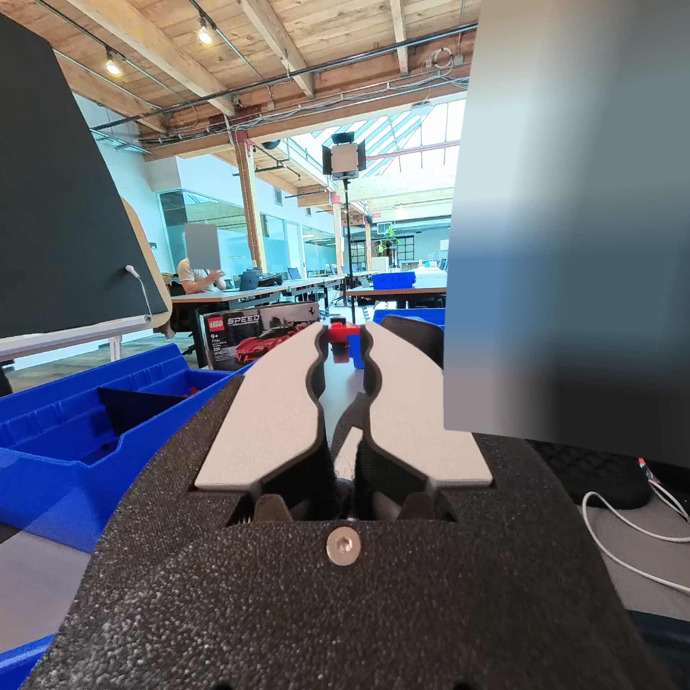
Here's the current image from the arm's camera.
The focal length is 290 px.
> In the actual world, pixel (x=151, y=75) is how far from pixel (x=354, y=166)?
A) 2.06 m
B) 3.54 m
B)
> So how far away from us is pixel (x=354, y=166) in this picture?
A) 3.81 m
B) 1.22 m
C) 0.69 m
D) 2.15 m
D)
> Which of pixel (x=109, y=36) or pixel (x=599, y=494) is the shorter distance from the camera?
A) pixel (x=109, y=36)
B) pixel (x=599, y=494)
B)
